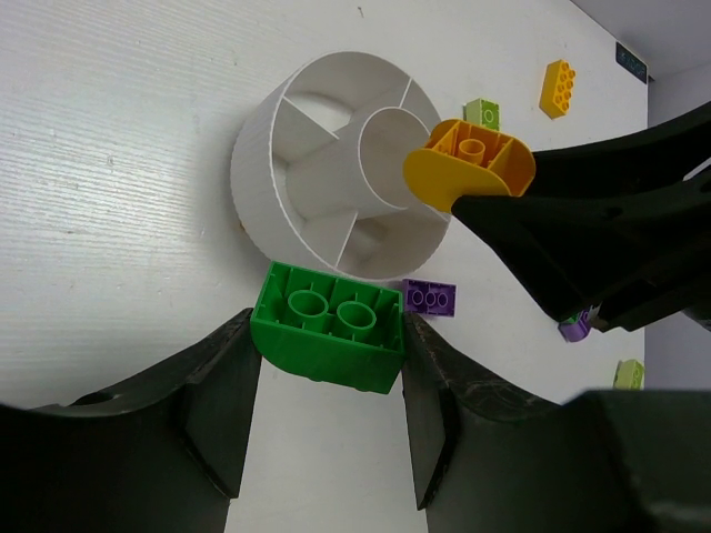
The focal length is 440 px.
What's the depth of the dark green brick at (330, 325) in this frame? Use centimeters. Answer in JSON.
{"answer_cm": 14.2}

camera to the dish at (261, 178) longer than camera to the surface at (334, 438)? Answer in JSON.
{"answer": false}

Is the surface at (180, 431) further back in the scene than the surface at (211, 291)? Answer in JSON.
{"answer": false}

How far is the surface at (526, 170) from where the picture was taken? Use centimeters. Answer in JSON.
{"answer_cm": 22.6}

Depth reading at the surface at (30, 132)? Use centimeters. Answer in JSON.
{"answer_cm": 25.7}

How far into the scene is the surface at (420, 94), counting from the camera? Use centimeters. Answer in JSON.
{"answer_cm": 30.8}

